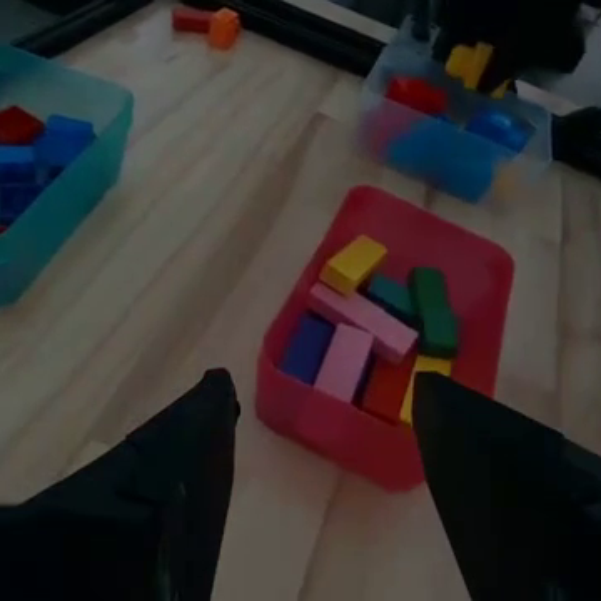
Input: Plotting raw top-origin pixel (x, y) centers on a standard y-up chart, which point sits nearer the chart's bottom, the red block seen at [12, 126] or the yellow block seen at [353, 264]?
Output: the red block
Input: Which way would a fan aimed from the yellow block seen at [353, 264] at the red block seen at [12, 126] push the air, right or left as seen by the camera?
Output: left
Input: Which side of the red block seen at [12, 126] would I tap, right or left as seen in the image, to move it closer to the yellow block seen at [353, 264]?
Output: left
